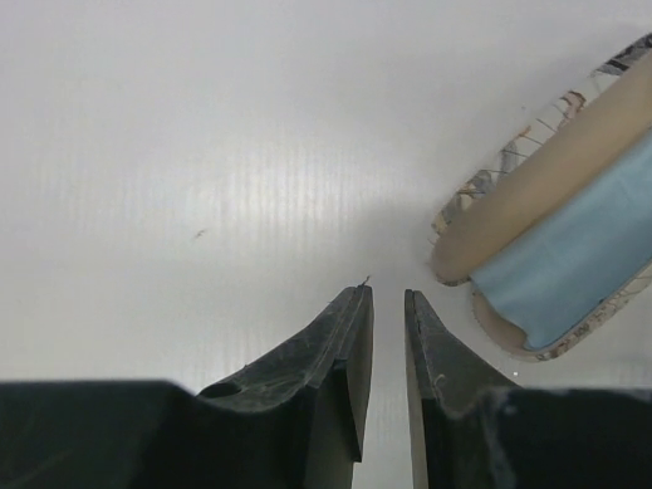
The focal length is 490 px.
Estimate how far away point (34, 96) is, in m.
0.251
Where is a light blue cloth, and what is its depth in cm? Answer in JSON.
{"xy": [567, 264], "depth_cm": 23.4}
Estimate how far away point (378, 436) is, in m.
0.266
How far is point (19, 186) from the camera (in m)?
0.251
